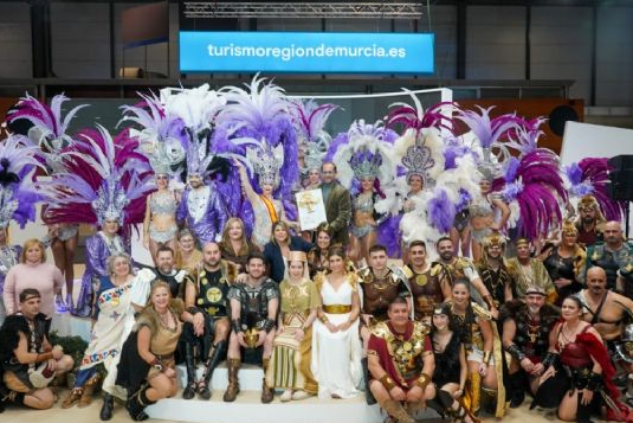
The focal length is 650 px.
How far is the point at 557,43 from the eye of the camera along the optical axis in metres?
17.0

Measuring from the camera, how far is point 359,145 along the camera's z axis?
627cm

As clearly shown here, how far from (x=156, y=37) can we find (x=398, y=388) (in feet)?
37.3

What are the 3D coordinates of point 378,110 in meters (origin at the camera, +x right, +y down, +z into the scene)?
(0.91, -1.49, 9.59)

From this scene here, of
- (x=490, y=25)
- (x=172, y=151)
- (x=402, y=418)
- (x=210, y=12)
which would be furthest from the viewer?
(x=490, y=25)

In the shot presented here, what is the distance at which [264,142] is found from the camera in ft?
20.0

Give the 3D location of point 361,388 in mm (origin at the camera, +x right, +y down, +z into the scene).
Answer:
(316, 1239, 4516)

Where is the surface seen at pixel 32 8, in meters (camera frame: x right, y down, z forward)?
(-7.05, -5.02, 16.22)

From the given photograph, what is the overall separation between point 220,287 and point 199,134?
1.81m

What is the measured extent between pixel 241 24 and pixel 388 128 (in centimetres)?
1083

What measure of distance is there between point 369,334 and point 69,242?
11.0 feet

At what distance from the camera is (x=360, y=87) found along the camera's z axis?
44.9 feet

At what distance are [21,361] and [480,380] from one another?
3.22m

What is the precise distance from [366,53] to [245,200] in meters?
6.11

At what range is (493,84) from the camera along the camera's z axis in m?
14.3

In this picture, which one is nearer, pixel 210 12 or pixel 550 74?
pixel 210 12

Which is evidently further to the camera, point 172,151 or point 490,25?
point 490,25

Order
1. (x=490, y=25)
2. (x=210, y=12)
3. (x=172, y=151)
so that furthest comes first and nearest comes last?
(x=490, y=25) → (x=210, y=12) → (x=172, y=151)

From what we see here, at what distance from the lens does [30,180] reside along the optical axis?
5944 mm

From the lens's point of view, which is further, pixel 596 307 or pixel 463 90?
pixel 463 90

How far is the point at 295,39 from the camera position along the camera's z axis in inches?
450

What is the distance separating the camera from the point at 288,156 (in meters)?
6.37

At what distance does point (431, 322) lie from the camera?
441cm
